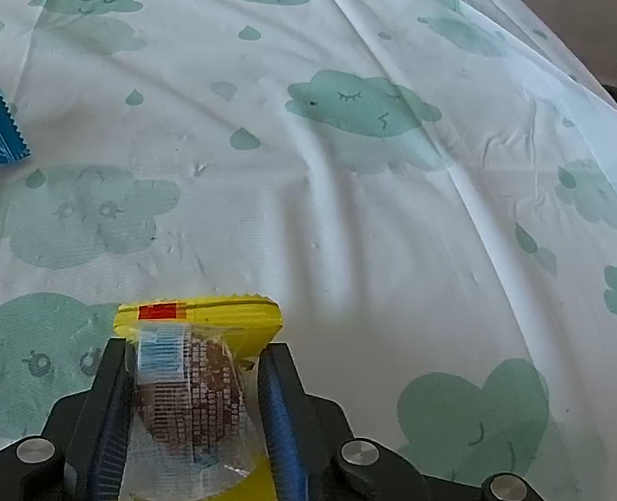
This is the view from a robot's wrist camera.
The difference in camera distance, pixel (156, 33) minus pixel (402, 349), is 0.081 metres.
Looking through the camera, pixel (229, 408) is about 0.104 metres away.
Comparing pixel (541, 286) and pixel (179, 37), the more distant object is pixel (179, 37).
